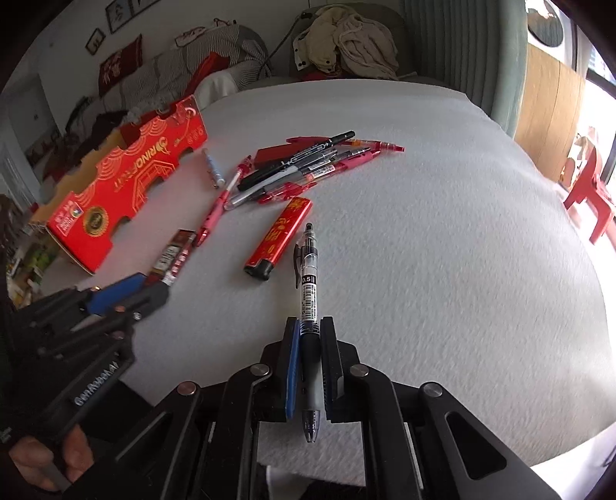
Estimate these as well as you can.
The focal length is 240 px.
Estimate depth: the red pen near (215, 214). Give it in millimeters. 168 millimeters
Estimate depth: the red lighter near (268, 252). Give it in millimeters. 133 millimeters
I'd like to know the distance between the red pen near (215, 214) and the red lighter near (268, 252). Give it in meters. 0.068 meters
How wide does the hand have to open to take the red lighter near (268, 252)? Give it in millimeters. 15 millimeters
